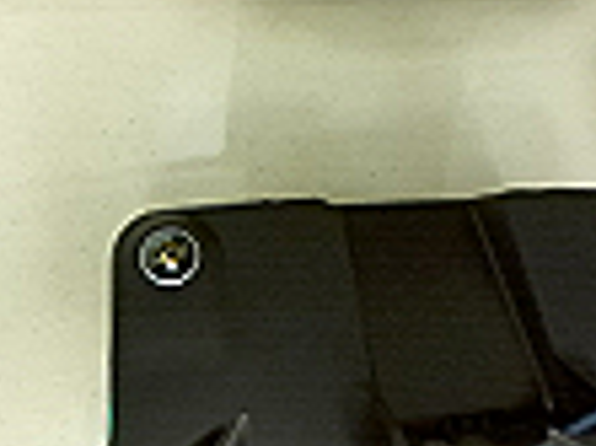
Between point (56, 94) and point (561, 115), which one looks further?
point (561, 115)

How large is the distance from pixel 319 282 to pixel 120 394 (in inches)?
7.83

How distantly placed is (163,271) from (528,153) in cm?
77.1

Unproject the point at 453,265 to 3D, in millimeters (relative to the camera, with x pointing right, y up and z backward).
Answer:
(173, -48, -536)

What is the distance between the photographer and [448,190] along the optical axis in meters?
0.872

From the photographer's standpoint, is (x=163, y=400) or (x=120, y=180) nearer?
(x=163, y=400)

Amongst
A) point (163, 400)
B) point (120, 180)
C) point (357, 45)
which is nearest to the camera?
point (163, 400)

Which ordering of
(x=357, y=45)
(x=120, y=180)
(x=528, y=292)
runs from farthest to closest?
(x=357, y=45) > (x=120, y=180) > (x=528, y=292)

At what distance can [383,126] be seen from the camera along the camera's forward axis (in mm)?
890

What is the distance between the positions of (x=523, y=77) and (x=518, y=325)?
0.668 metres

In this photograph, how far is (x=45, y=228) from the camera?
28.61 inches

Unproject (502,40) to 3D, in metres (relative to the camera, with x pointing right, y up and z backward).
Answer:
(0.425, 0.380, -1.008)

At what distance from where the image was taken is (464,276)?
53.1cm

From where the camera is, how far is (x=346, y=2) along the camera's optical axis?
96.4 cm

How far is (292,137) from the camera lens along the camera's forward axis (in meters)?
0.847

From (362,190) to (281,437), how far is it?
1.667ft

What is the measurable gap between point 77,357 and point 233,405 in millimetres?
363

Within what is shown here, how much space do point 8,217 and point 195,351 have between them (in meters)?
0.460

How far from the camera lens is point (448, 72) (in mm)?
956

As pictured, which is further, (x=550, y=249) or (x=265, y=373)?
(x=550, y=249)

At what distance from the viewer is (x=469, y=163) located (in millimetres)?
899

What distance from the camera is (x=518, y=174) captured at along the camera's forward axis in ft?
2.998

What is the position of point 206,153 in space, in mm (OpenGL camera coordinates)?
(-150, 115, -807)
